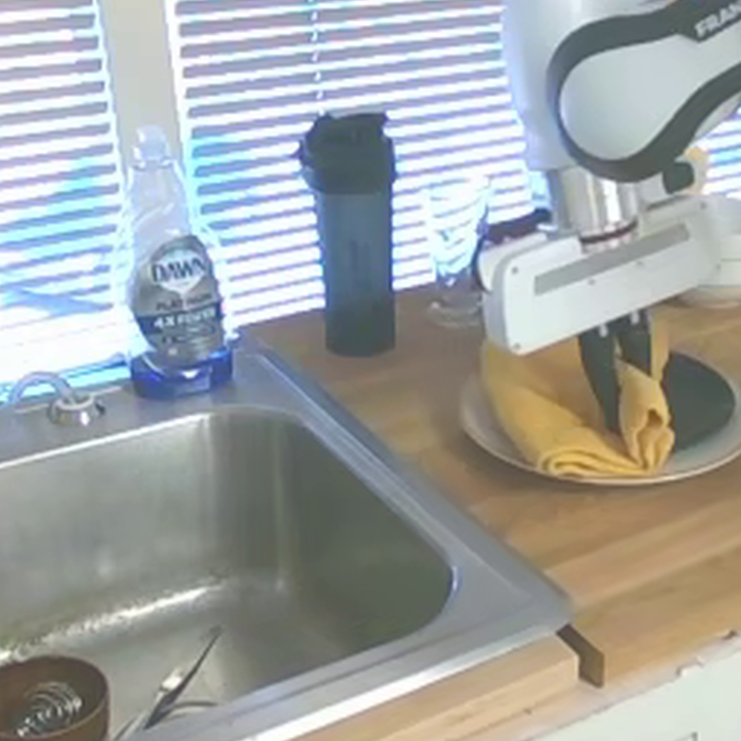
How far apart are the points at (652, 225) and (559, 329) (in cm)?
10.7
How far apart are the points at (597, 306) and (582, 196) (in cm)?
9.0
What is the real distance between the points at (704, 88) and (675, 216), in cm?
21.8
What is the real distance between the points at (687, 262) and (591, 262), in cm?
8.6
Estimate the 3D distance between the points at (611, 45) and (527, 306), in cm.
21.9
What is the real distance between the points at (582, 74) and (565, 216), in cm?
15.6
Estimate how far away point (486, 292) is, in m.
0.853
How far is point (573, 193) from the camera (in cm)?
81.9
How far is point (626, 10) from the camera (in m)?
0.771
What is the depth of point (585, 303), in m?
0.859
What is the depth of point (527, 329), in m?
0.843
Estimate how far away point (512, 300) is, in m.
0.833
